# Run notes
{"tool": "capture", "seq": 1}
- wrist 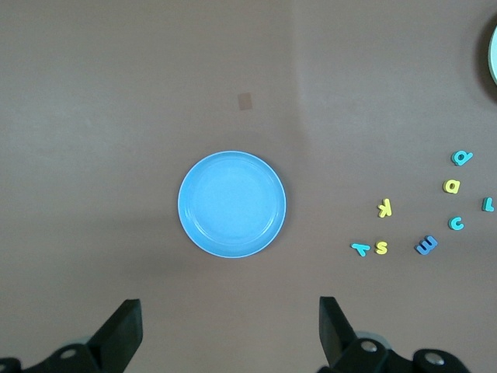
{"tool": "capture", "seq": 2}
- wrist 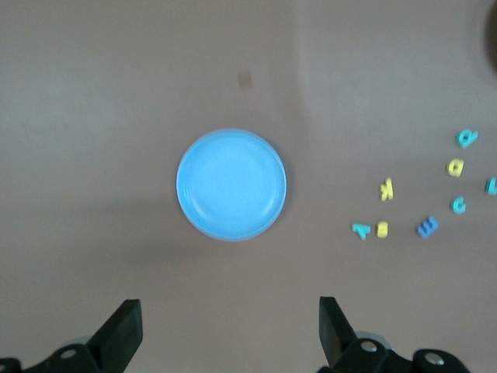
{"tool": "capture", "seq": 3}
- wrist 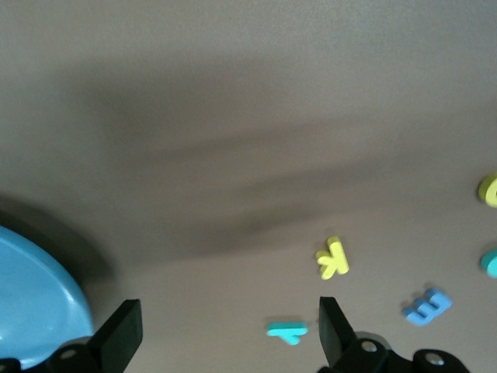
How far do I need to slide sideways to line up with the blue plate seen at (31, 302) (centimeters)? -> Left by 16.9cm
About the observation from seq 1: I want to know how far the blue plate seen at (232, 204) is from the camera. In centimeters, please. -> 56.7cm
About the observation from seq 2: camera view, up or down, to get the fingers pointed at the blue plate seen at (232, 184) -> Up
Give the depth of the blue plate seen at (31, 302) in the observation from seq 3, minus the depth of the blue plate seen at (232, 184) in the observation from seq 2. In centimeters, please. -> -31.4cm
